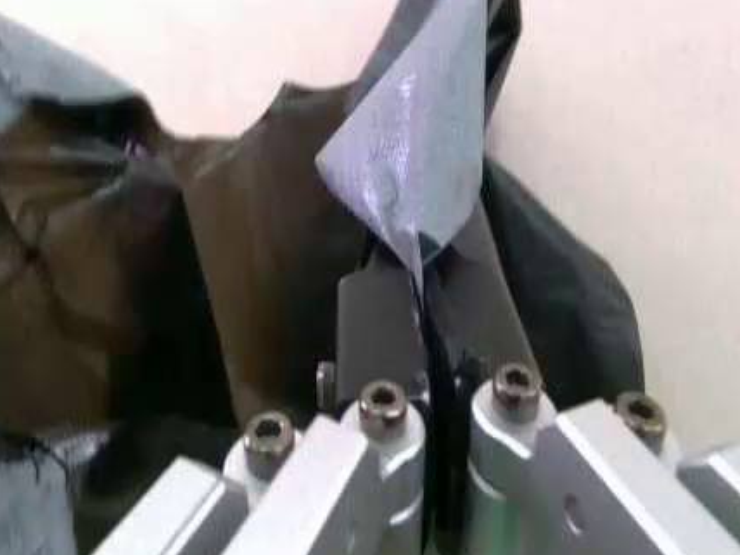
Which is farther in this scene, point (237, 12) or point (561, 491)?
point (237, 12)

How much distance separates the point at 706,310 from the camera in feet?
1.348

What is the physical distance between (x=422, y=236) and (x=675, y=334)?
37.2cm

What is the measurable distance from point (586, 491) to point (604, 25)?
38.4 cm

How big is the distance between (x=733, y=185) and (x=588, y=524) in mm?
392

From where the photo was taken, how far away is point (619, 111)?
1.328 feet

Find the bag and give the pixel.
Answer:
[415,123]

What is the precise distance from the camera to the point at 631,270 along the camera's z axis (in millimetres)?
421

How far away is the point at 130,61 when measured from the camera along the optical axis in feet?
1.717

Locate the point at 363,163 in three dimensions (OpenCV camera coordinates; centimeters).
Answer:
(-0.2, -1.9, 12.5)

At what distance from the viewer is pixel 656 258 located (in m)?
0.415

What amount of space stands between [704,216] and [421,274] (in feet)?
1.189

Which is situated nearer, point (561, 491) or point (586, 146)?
point (561, 491)

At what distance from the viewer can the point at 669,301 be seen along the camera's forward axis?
41.7cm

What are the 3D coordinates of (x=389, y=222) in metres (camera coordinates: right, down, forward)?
(0.004, -0.009, 0.119)

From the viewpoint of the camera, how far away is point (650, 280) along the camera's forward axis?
418mm

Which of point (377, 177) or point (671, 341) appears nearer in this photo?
point (377, 177)

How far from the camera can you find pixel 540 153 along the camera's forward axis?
16.79 inches
